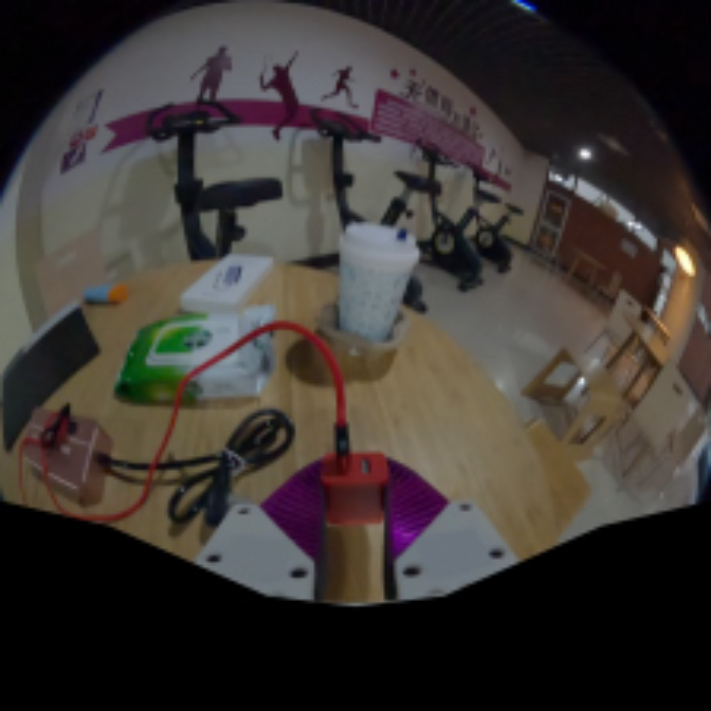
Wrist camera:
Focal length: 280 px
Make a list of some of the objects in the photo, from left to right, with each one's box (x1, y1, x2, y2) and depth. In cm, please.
- black power cable: [98, 409, 295, 527]; 22.7 cm
- white box: [181, 254, 273, 314]; 38.7 cm
- brown cup holder: [286, 305, 409, 384]; 31.5 cm
- black exercise bike: [311, 108, 441, 314]; 135.6 cm
- white paper cup: [340, 222, 419, 343]; 26.0 cm
- black exercise bike: [416, 143, 482, 292]; 278.6 cm
- black exercise bike: [470, 168, 524, 273]; 362.6 cm
- wooden chair: [527, 419, 590, 536]; 58.3 cm

